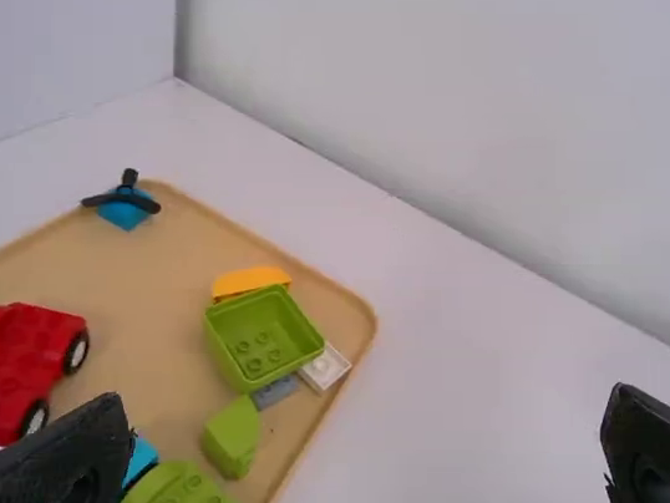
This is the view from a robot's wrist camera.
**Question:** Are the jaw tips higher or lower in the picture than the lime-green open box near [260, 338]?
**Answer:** lower

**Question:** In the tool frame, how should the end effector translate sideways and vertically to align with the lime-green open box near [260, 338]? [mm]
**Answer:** 74 millimeters to the left, 144 millimeters down

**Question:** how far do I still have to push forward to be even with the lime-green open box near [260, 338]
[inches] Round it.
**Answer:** ~8 inches

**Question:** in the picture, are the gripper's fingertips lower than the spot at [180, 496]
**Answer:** no

